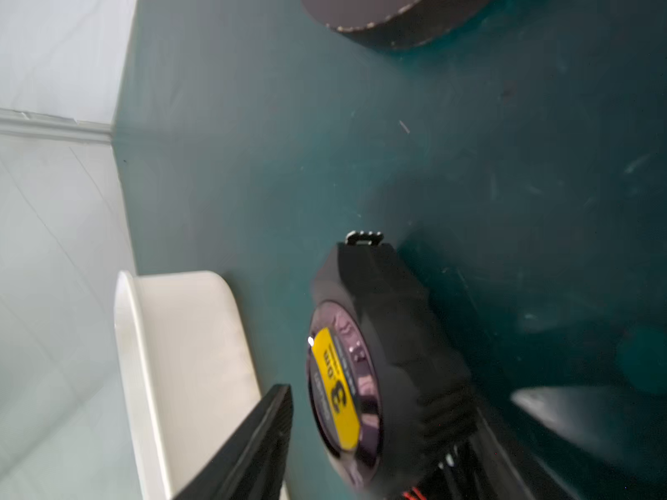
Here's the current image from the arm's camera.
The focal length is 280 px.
Seen from the camera, point 443,360 lies at a depth of 6.8 cm.
Point 312,272 is at a depth of 16.3 cm.
With point 656,193 set to zero depth, point 362,128 sits at 6.6 cm.
Point 48,441 and point 64,51 are 59.3 cm apart.
Between point 48,441 and point 64,51, the greater distance from the camera belongs to point 48,441.
Point 145,201 sits 48.7 cm from the camera.
Point 443,360 and point 656,193 sit about 6.2 cm from each other.
